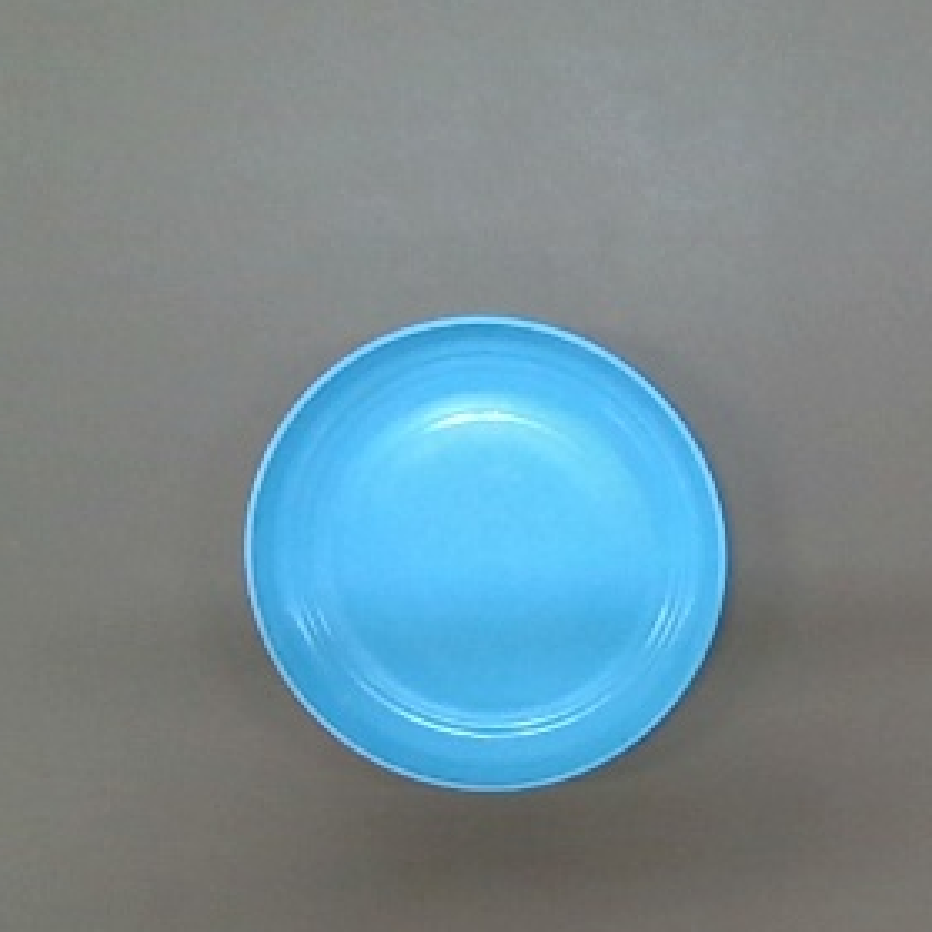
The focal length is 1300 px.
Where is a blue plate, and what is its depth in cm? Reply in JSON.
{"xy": [486, 539], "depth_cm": 54.5}
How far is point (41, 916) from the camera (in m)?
0.587
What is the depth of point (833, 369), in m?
0.538
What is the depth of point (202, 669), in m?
0.563
